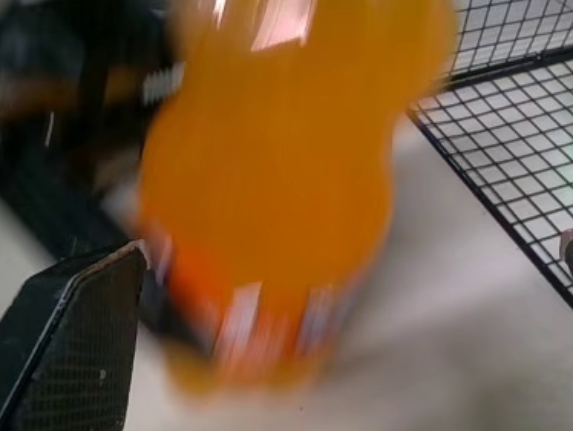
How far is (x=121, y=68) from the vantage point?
0.137 meters

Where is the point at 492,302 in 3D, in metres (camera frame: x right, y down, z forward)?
(0.080, 0.034, 0.231)

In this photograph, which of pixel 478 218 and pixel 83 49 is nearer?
pixel 83 49

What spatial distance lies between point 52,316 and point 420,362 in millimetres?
166

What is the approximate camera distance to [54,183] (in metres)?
0.136

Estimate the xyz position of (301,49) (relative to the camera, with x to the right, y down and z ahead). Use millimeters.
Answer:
(3, -31, 114)

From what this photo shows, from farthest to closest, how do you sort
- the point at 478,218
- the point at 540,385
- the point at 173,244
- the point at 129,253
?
the point at 478,218 > the point at 540,385 > the point at 173,244 > the point at 129,253

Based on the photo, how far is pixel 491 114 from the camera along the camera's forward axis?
0.319m

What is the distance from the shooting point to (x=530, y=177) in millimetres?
285

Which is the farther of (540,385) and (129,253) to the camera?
(540,385)

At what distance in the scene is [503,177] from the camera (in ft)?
0.935

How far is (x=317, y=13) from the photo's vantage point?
0.369 ft

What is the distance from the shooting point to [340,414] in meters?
0.198

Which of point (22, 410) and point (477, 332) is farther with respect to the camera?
point (477, 332)

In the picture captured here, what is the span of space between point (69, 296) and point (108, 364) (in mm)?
13

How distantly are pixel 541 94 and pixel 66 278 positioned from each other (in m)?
0.311

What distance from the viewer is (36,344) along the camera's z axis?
66mm

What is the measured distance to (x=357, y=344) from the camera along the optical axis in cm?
21.7

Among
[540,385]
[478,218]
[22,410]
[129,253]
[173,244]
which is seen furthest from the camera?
[478,218]

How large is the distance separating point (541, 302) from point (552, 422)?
5.1 centimetres

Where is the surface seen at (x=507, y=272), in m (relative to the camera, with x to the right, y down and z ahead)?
(0.090, 0.023, 0.242)

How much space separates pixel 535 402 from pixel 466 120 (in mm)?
161
